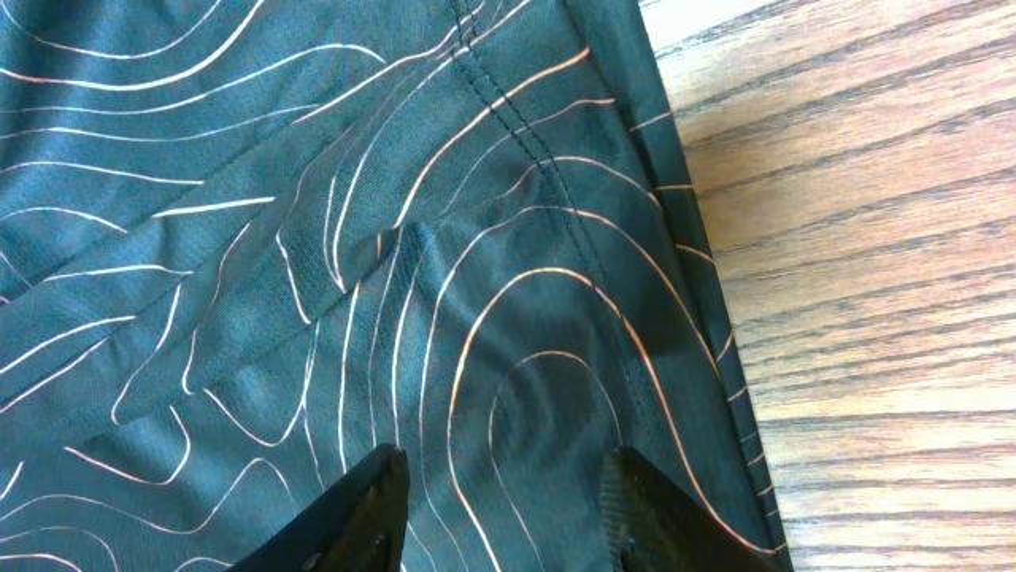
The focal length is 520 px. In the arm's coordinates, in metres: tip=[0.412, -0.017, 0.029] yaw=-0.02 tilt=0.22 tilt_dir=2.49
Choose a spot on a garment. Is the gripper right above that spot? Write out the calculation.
Garment: pixel (346, 197)
Going straight down, the gripper lands at: (528, 385)
Offset right in the picture ≈ -0.045 m
Offset up in the picture ≈ 0.045 m
Picture right, in the arm's axes = (cos(yaw), sin(yaw)) = (cos(-0.02), sin(-0.02)) = (1.000, -0.020)
Picture up, in the arm's axes = (-sin(yaw), cos(yaw)) = (0.020, 1.000)
Move = offset right × picture right + offset up × picture up = -0.045 × (1.000, -0.020) + 0.045 × (0.020, 1.000) = (-0.044, 0.046) m
New position = tip + move = (0.412, -0.017) + (-0.044, 0.046) = (0.368, 0.029) m
Distance to move = √((-0.044)² + 0.046²) = 0.064 m
Lined up (within 0.02 m)? 0.064 ≥ 0.02, so no
